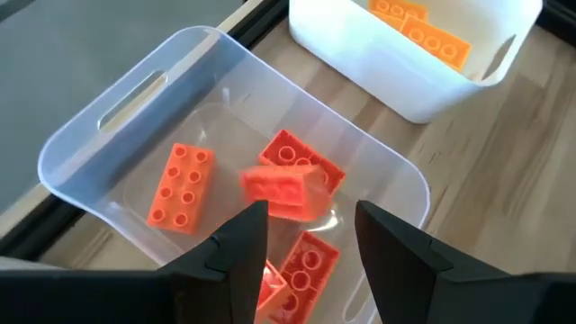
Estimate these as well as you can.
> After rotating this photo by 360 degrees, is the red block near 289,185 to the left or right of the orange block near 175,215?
Right.
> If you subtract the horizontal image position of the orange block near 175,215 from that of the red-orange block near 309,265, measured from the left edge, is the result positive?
Yes.
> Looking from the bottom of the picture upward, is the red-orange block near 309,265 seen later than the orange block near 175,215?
No.
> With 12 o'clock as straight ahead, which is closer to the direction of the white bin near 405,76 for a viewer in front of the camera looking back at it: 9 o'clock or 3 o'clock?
9 o'clock.
